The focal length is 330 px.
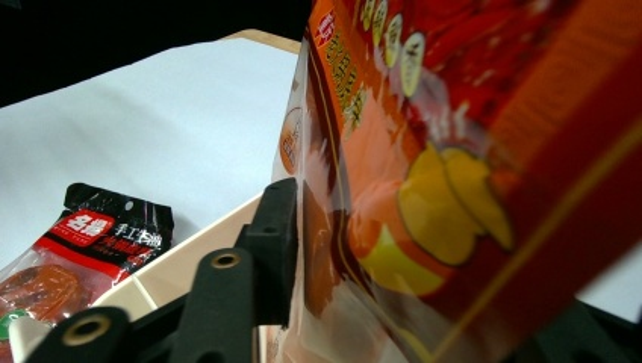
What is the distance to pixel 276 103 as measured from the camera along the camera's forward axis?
418 mm

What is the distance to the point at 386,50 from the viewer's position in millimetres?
55

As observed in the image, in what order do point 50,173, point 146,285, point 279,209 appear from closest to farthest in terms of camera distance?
point 279,209
point 146,285
point 50,173

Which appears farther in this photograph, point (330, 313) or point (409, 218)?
point (330, 313)

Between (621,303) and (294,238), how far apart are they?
9.42 inches

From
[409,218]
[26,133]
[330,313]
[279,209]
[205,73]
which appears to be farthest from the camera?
[205,73]

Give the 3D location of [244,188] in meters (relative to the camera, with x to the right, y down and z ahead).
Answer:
(-0.070, 0.006, 0.305)

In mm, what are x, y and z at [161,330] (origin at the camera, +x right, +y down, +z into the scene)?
(-31, 29, 64)

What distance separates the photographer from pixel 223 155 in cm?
34.5

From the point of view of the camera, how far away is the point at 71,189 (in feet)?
0.928

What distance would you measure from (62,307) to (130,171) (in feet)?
0.515

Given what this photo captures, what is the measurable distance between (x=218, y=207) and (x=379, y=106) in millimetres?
257

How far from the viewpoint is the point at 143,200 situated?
0.275 meters

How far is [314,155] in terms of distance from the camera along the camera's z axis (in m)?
0.094

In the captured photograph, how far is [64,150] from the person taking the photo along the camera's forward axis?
1.217 ft

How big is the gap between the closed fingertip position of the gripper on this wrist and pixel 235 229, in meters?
0.124

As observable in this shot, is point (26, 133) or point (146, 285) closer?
point (146, 285)

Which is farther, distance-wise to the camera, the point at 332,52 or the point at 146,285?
the point at 146,285

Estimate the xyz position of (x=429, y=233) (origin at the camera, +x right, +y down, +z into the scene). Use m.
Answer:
(0.012, 0.006, 0.035)

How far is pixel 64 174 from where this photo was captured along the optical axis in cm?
33.7

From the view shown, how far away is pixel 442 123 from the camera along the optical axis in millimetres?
35

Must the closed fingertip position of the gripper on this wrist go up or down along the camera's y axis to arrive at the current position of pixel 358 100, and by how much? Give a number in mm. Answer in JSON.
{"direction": "up", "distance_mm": 23}

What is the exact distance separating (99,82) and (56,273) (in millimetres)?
377

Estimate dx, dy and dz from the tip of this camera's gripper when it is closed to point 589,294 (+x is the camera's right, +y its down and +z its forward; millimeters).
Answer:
(167, 67, 101)

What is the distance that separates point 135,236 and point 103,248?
2.3 cm

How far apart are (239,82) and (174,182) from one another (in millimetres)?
210

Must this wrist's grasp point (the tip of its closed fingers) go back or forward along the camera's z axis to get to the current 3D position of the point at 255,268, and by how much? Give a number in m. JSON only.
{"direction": "back", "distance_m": 0.039}
